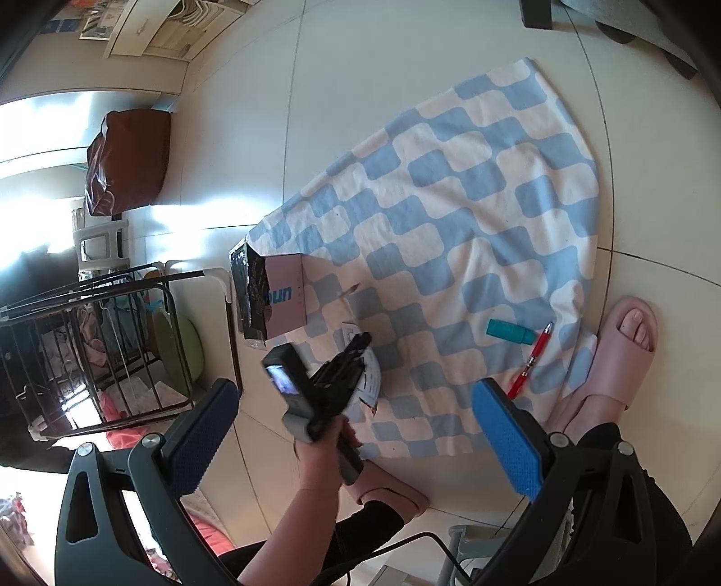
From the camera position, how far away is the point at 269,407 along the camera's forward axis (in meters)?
0.756

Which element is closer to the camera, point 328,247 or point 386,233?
point 386,233

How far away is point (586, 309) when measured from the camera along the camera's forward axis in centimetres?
29.1

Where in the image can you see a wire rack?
[90, 352]

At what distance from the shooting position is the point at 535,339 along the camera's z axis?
34.0 centimetres

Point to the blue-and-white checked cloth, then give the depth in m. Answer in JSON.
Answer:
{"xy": [451, 203], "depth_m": 0.376}

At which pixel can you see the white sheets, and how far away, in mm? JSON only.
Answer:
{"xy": [372, 379], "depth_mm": 509}

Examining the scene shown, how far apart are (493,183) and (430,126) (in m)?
0.136

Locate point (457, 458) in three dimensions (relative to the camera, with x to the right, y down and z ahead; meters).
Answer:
(0.201, 0.303, 0.451)

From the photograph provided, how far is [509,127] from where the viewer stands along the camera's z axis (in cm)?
29.6

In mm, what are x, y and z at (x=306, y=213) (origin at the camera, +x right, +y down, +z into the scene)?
(-95, -178, 528)

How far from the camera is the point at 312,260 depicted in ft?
1.781

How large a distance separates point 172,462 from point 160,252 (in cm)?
135.4

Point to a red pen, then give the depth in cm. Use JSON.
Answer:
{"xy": [540, 343], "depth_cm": 32.9}

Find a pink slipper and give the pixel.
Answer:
(622, 356)

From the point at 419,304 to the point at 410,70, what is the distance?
1.361ft

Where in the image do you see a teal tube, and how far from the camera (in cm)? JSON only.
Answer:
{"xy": [509, 332], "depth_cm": 35.1}

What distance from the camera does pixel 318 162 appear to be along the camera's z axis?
0.489 meters

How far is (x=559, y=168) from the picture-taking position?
0.272 m

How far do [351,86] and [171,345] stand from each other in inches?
42.11

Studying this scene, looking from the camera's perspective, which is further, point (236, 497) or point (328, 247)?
point (236, 497)

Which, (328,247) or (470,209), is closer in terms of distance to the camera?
(470,209)

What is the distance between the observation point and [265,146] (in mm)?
560
